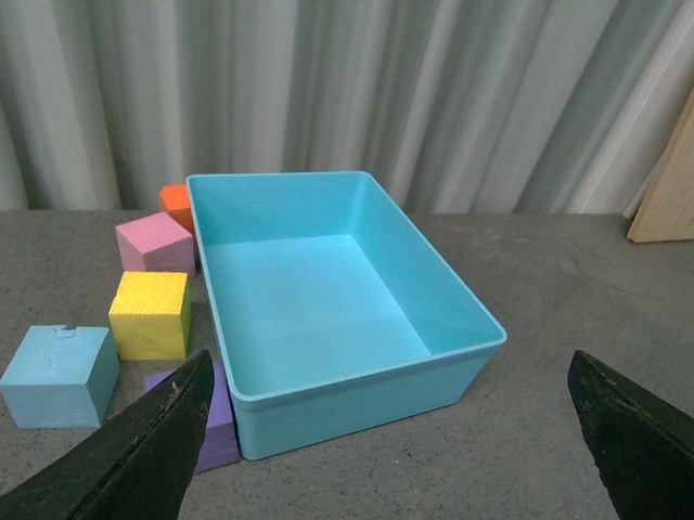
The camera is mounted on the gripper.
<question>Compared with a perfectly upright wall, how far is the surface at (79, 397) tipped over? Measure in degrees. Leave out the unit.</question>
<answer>0</answer>
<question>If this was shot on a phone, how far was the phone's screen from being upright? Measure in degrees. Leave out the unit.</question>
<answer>34</answer>
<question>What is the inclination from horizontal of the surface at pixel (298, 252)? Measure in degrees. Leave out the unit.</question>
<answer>1</answer>
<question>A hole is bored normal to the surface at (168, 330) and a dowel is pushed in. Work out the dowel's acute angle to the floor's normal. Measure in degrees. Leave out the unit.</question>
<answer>88</answer>
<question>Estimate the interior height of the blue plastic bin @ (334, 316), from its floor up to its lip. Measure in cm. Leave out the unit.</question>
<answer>10.1</answer>
